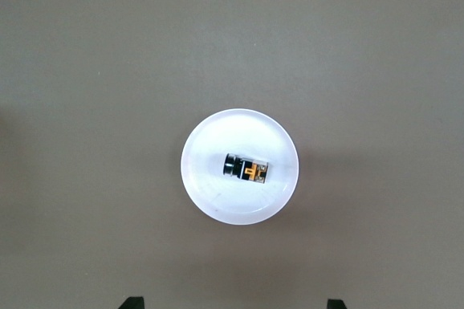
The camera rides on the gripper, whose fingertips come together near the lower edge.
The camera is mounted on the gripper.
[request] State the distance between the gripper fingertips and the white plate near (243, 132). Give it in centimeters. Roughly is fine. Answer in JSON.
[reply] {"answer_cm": 36}
